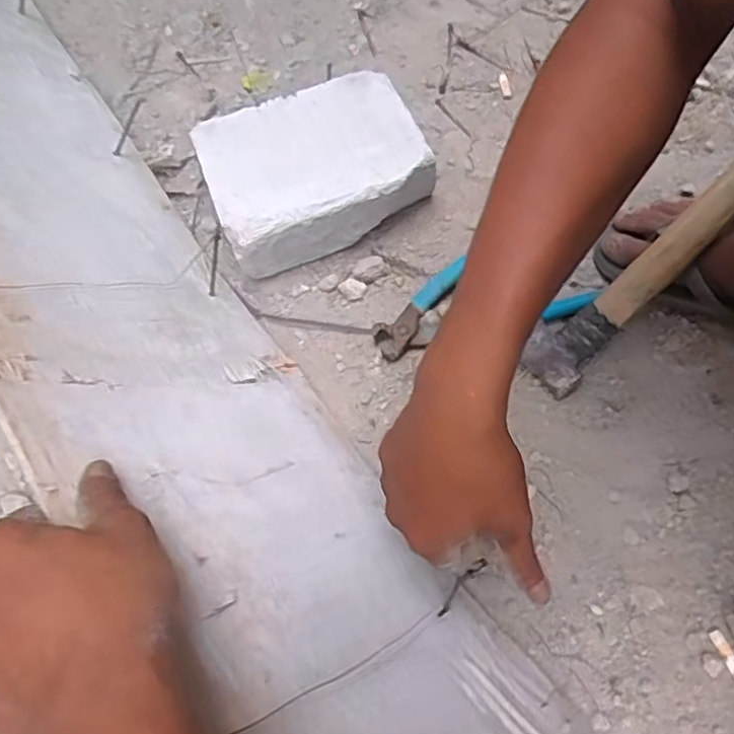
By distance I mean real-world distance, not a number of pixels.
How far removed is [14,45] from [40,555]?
0.66 m

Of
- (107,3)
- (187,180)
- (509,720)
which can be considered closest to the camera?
(509,720)

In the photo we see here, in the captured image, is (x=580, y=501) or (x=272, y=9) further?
(x=272, y=9)

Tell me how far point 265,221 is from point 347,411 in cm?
17.9

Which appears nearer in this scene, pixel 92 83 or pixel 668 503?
pixel 668 503

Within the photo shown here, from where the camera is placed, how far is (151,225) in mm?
598

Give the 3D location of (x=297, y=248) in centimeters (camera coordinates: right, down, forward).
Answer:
(-5.9, -11.0, 58.8)

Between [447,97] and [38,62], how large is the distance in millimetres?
436

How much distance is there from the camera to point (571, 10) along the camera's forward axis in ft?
2.41

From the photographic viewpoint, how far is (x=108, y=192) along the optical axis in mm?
597

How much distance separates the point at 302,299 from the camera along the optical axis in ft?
1.98

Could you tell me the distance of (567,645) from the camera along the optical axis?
0.44 metres

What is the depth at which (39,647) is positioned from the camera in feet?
0.80

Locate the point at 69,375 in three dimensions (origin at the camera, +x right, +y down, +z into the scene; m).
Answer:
(-0.169, 0.004, 0.396)

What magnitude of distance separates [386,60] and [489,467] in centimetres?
57.8

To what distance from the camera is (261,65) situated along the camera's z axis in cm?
75.0

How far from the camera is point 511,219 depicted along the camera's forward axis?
31.8 cm

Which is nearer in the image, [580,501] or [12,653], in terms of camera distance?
[12,653]

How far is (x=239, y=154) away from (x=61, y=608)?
44.6cm

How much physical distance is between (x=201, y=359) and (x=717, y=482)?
41.3 cm

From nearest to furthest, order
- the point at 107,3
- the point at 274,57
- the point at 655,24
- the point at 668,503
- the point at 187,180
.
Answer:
the point at 655,24 → the point at 668,503 → the point at 187,180 → the point at 274,57 → the point at 107,3

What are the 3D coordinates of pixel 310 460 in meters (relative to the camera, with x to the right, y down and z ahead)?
(-0.037, 0.067, 0.468)

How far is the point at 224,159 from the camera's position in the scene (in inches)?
23.40
